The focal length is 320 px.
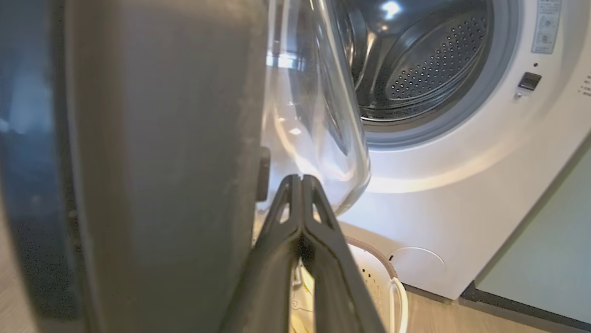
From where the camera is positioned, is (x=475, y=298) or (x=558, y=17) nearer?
(x=558, y=17)

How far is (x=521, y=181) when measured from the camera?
466 mm

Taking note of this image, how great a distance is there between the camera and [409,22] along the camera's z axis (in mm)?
400

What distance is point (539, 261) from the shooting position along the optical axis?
543mm

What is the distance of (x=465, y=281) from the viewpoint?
62.2cm

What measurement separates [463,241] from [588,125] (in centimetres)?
27.0

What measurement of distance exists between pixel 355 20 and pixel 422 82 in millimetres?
129

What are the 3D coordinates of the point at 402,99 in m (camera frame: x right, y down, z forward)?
(0.159, -0.099, 0.464)

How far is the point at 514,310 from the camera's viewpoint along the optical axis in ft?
2.171

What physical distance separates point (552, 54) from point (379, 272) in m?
0.414

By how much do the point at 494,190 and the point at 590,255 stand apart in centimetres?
20.7

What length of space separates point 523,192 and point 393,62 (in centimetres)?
28.2

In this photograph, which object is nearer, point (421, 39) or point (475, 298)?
point (421, 39)

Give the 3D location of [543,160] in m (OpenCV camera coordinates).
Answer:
(0.351, -0.007, 0.436)

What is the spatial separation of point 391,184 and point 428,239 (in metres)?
0.131

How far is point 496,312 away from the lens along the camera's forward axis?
67.9 cm

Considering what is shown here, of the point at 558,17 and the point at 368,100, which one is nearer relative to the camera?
the point at 558,17

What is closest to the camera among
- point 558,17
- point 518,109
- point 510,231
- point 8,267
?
point 558,17

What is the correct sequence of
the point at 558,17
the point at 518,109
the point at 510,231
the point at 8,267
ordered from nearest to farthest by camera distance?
1. the point at 558,17
2. the point at 518,109
3. the point at 510,231
4. the point at 8,267

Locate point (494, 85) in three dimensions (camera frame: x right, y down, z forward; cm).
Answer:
(26.9, -10.8, 41.3)

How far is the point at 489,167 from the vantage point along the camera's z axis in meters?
0.467

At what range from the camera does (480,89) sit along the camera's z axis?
42.1cm

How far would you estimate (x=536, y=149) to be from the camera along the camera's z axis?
431 mm
